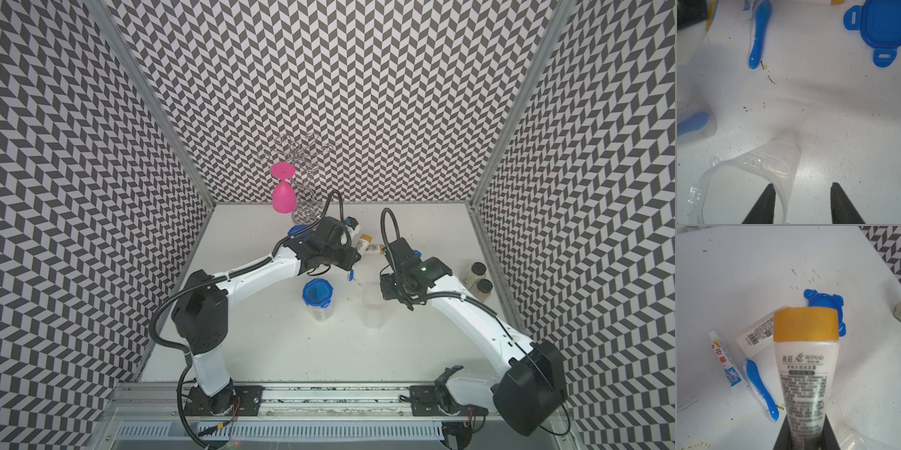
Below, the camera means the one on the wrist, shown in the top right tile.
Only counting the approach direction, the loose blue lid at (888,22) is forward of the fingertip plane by 17.1cm.
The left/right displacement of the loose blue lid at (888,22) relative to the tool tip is 13.3cm to the right.
